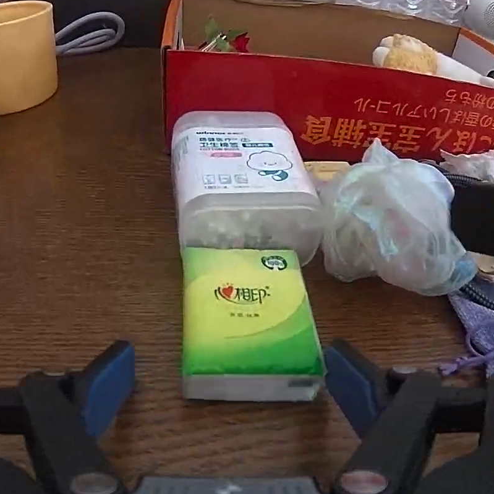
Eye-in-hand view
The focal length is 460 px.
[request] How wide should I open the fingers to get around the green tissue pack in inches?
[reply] 1.9
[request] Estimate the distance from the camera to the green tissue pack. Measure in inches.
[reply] 6.4
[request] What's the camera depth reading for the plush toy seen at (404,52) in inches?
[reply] 14.1
